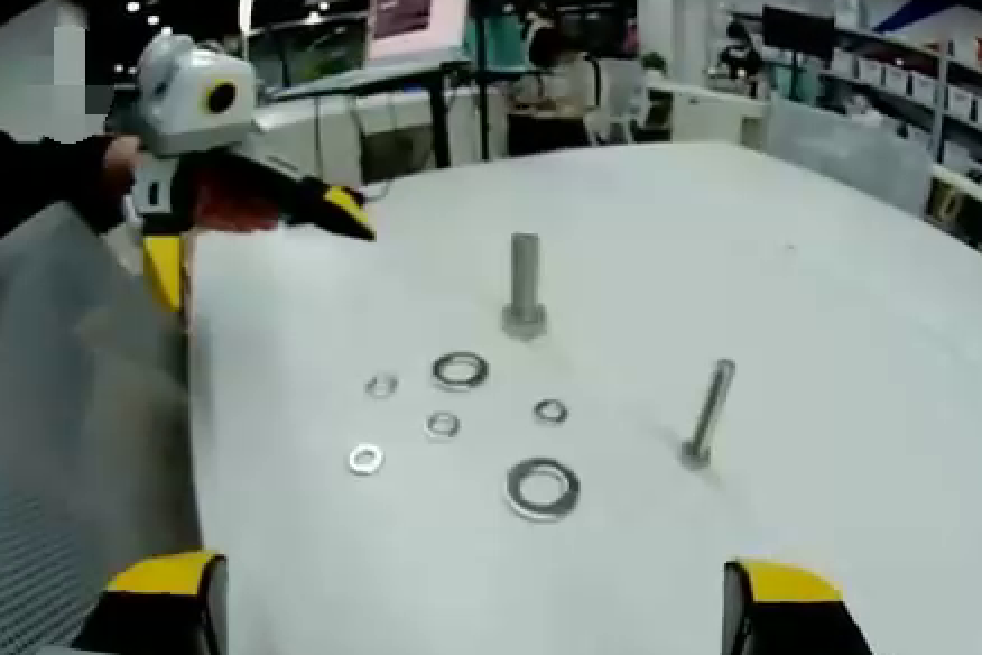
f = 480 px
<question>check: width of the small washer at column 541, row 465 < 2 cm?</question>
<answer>nope</answer>
